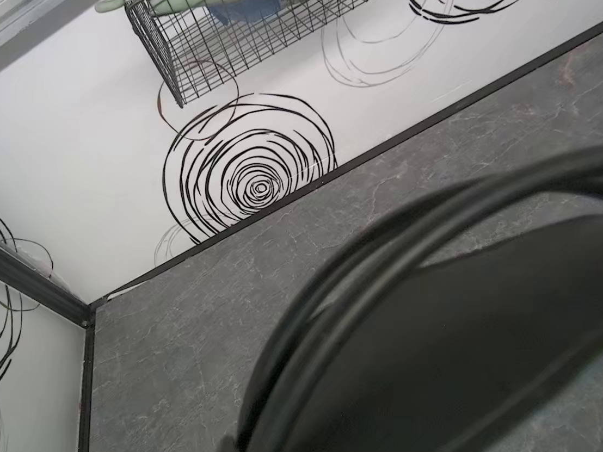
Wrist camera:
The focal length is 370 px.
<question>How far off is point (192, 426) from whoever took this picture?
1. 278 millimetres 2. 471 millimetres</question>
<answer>2. 471 millimetres</answer>
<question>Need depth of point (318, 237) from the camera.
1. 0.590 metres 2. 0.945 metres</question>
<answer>1. 0.590 metres</answer>
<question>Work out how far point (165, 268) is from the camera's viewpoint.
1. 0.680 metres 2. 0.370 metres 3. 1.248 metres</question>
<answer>1. 0.680 metres</answer>
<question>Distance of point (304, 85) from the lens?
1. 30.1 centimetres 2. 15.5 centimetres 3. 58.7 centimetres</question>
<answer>3. 58.7 centimetres</answer>
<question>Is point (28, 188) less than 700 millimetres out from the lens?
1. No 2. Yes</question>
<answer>2. Yes</answer>
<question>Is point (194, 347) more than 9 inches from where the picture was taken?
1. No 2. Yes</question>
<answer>2. Yes</answer>
